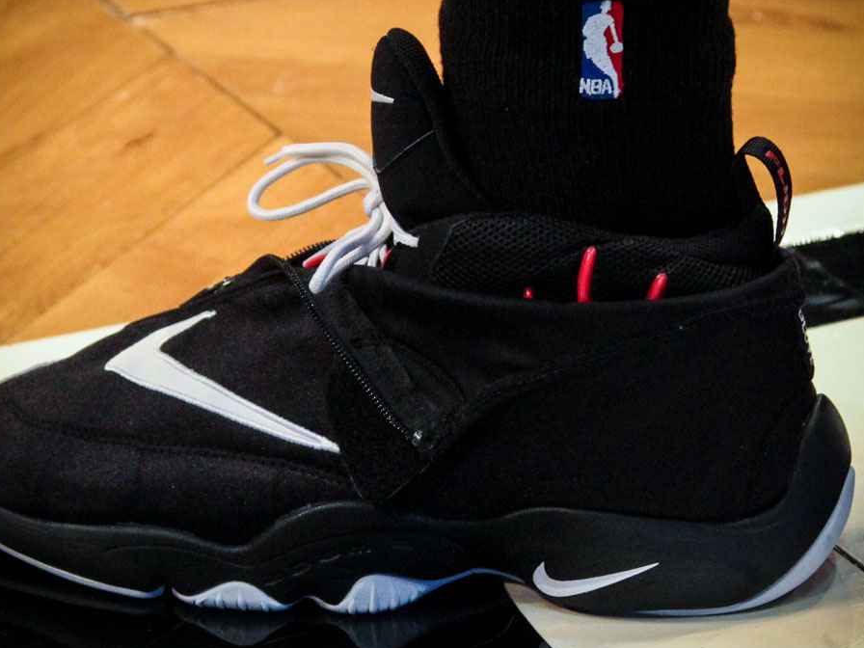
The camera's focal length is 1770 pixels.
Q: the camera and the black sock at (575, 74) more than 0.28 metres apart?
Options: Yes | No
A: Yes
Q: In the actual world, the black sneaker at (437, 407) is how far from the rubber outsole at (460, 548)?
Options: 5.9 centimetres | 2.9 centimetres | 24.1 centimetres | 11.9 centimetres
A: 5.9 centimetres
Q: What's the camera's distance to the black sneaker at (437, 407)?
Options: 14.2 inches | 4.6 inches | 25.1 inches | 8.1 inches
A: 25.1 inches
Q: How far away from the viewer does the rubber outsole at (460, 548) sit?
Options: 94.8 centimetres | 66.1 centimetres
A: 66.1 centimetres
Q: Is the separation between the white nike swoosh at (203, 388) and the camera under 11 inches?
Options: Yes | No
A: No
